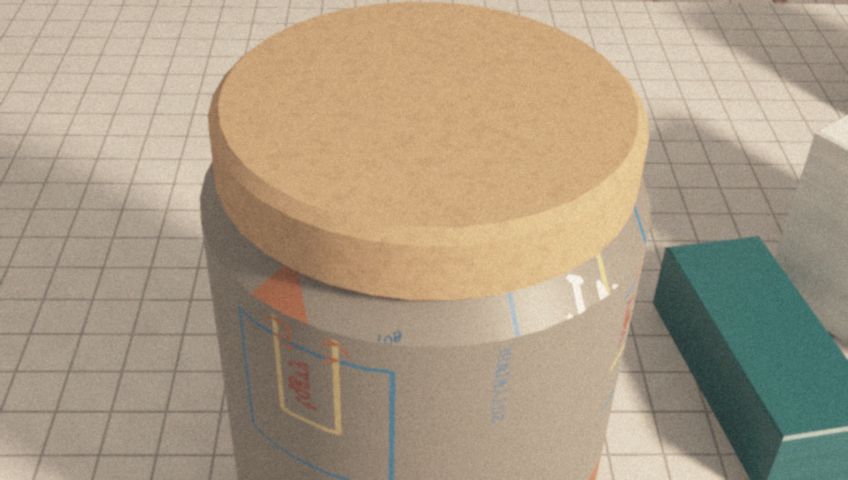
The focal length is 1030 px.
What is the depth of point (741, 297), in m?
0.285
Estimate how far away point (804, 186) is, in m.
0.295
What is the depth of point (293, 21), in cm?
45.3
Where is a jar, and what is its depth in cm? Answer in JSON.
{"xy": [423, 246], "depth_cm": 15.4}
